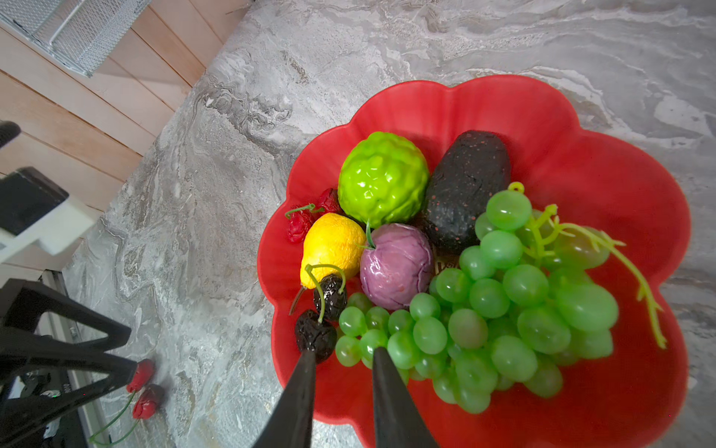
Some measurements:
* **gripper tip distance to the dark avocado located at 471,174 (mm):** 132
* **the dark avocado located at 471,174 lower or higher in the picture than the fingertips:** higher
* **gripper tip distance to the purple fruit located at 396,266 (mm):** 78
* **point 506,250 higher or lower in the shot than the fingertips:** higher
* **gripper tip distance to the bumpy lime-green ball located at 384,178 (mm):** 110
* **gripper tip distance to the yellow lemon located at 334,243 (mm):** 100
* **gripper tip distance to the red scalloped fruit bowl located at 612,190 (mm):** 174
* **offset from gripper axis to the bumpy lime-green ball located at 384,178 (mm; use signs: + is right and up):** (31, 34)
